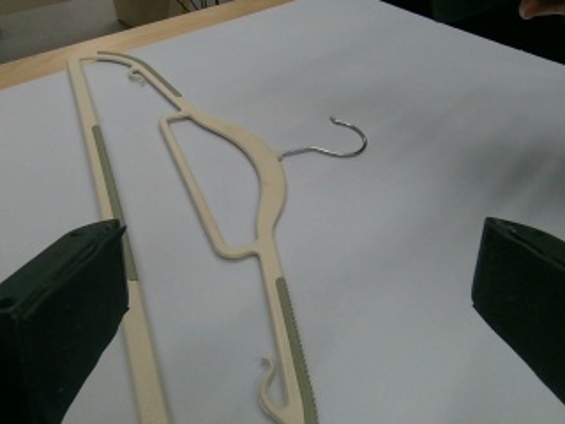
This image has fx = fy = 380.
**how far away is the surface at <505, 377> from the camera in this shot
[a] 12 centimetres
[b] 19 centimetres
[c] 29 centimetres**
b

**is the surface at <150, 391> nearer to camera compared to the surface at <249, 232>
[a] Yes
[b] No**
a

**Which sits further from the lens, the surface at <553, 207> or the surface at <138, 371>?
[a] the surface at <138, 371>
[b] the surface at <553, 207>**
b

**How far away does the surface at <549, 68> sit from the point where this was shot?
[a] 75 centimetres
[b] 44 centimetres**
b

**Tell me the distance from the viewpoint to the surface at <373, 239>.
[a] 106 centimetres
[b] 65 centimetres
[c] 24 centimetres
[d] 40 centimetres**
c

